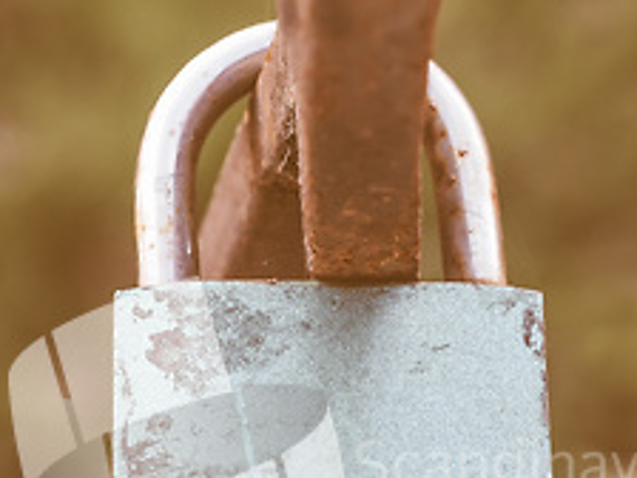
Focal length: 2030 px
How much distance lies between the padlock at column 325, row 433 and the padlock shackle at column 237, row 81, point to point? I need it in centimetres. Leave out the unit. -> 3.7
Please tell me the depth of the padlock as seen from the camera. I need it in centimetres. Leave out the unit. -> 17.5
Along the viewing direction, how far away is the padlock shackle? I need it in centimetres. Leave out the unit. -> 19.0
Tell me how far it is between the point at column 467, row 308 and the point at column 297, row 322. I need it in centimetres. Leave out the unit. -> 1.6
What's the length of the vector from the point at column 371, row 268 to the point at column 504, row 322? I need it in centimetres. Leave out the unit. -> 1.5
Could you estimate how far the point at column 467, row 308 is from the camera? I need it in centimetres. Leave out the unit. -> 18.2
